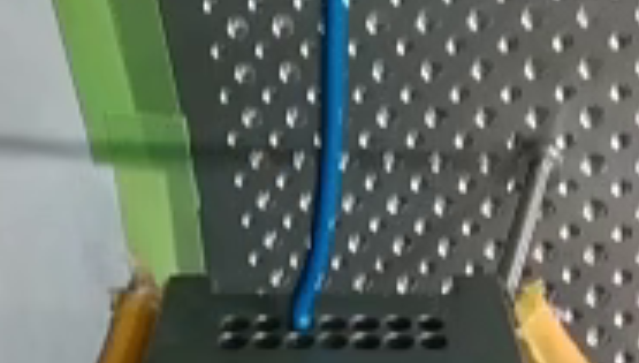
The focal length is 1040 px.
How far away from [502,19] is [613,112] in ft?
0.18

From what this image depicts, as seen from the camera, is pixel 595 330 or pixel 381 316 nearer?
pixel 381 316

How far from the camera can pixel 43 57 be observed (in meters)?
0.46

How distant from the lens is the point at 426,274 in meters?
0.45

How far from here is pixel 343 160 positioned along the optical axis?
43.8cm

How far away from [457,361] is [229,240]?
367mm

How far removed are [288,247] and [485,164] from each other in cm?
10.0

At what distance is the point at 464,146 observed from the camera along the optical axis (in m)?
0.42

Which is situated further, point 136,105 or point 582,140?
point 136,105

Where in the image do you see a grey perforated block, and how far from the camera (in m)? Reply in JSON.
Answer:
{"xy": [336, 354], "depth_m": 0.114}

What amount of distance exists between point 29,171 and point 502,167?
226mm

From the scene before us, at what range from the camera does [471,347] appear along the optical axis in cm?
11.5

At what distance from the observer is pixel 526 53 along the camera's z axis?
0.39m

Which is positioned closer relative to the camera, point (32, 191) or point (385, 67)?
point (385, 67)

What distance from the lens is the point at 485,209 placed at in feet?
1.41

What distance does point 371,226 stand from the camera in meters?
0.45

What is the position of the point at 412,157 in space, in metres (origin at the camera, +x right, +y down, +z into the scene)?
(0.038, -0.010, 0.427)

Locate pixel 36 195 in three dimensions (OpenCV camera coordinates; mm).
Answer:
(-137, 7, 502)
